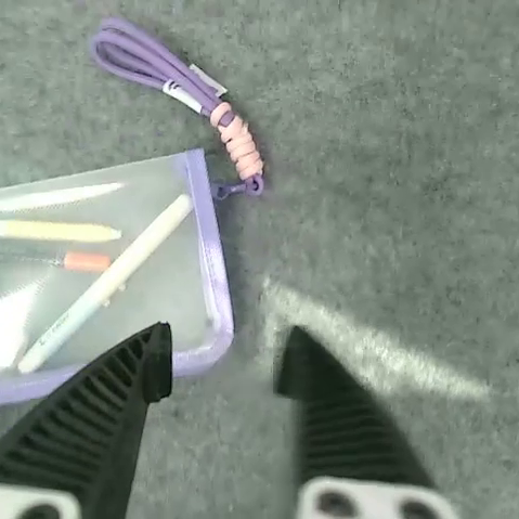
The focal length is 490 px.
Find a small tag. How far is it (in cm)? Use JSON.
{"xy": [171, 87], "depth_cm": 29.5}
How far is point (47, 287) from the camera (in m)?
0.295
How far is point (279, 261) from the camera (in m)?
0.295
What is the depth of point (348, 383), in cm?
10.6
